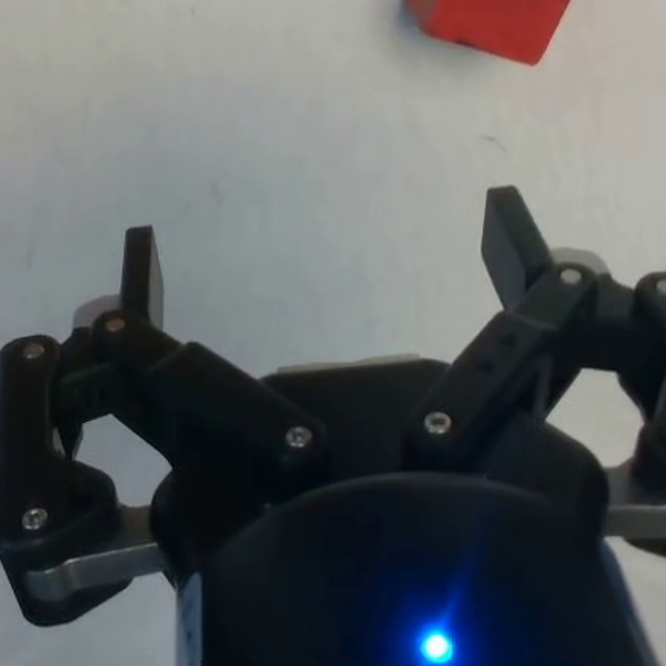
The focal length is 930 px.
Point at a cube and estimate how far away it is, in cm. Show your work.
Pixel: (492, 11)
Endpoints: (414, 20), (559, 20)
Span in pixels = 559 − 414 = 145 px
Real span ≈ 5.3 cm
Depth = focal length × real span ÷ span in pixels = 930 × 5.3 ÷ 145 = 34.0 cm
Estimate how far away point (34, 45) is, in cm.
40.4
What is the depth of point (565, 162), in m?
0.446
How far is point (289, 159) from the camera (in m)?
0.441
